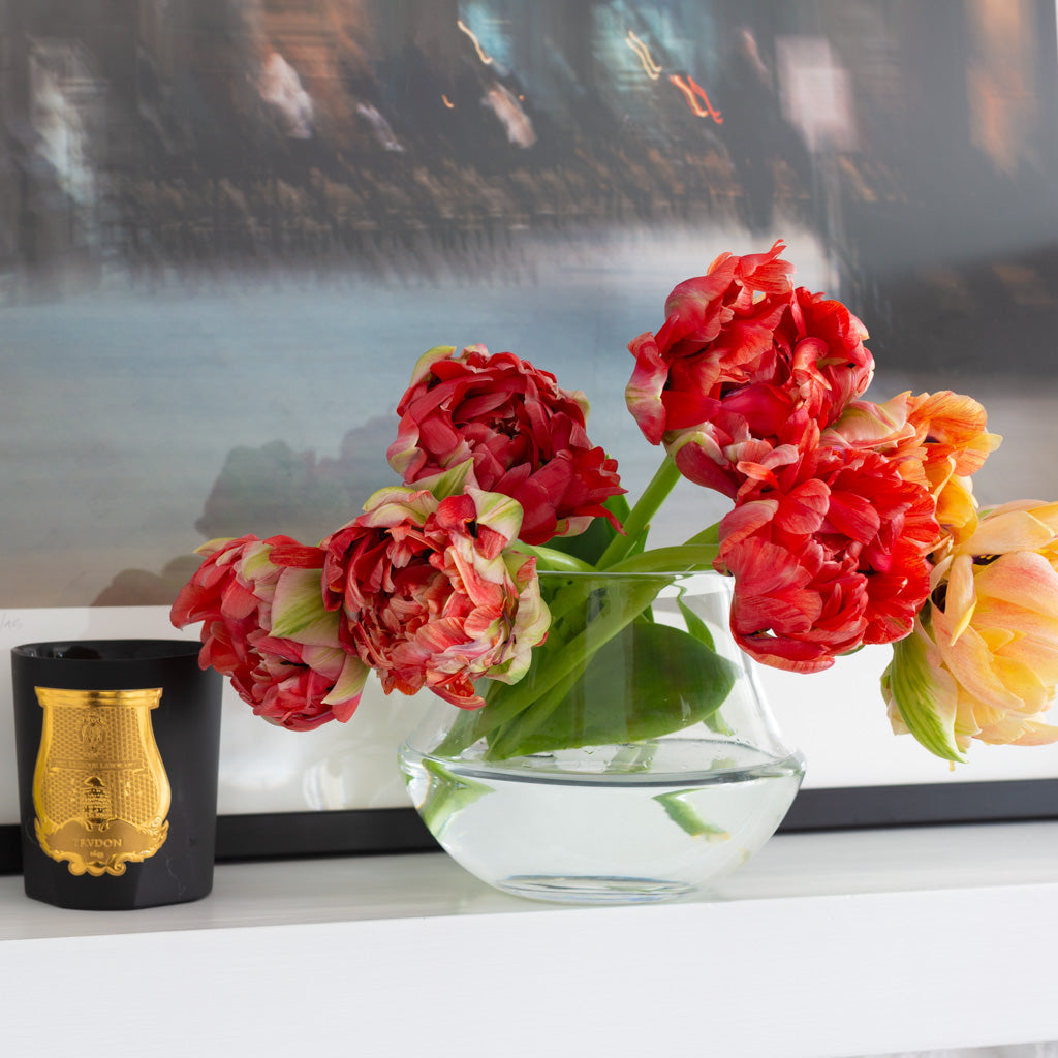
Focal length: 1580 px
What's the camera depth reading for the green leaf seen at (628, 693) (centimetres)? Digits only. 63.8
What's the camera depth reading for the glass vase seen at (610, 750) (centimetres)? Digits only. 63.8
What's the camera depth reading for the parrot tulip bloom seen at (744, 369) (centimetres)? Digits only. 59.2
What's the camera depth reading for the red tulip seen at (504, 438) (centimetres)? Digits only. 61.7
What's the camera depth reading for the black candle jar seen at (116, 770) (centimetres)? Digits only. 65.7
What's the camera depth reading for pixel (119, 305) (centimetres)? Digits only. 75.6
